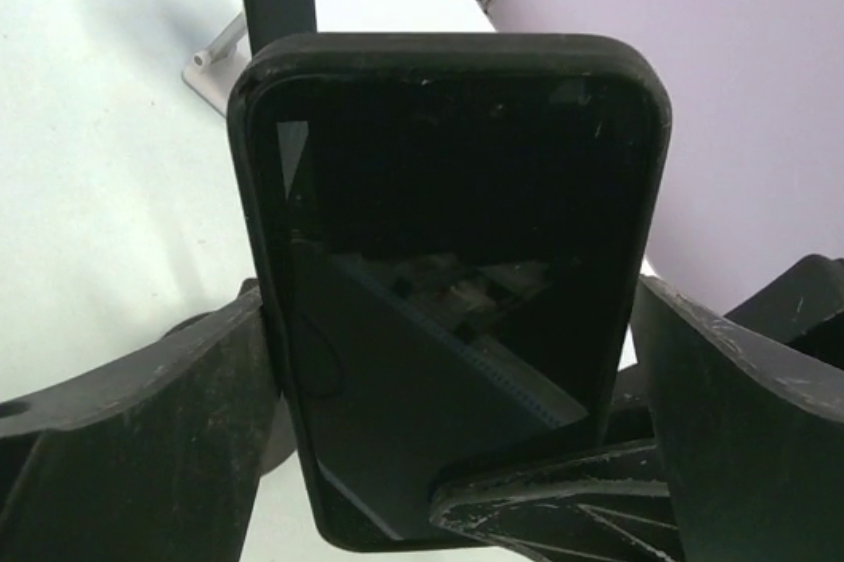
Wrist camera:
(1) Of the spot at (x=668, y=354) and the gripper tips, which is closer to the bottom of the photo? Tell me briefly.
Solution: The spot at (x=668, y=354) is nearer the bottom of the photo than the gripper tips.
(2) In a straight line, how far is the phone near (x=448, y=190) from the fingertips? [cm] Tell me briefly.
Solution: Something like 4.5 cm.
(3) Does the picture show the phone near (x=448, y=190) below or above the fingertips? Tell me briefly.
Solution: The phone near (x=448, y=190) appears above the fingertips in the picture.
